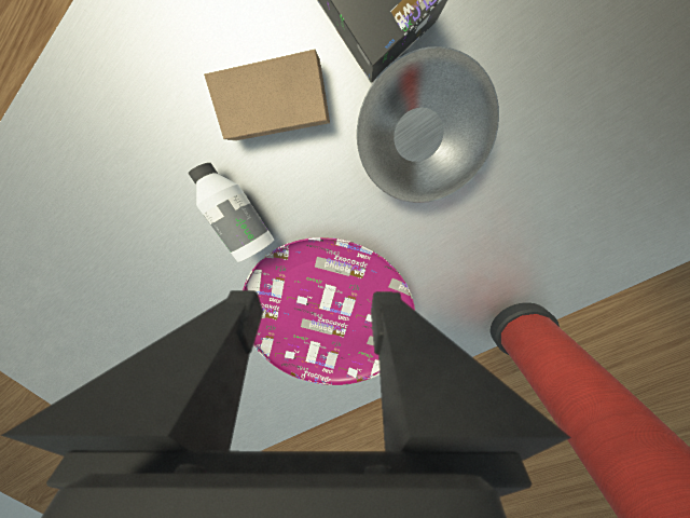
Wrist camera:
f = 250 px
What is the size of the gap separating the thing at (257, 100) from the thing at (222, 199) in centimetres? 3cm
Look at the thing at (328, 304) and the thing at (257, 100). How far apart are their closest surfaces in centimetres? 13cm
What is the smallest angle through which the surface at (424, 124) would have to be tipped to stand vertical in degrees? 90 deg
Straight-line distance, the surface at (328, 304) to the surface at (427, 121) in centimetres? 29cm
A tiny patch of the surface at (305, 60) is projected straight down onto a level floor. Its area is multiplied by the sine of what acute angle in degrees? 90 deg
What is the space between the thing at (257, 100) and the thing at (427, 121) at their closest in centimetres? 4cm
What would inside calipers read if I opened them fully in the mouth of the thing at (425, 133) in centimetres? 14cm
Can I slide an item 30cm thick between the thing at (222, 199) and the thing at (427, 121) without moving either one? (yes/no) No
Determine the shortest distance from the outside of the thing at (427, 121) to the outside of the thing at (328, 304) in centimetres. 8cm
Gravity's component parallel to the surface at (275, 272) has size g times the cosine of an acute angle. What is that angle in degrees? 78 deg
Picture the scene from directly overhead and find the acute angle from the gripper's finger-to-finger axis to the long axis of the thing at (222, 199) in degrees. 61 deg
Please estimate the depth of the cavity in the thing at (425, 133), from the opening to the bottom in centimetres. 4cm
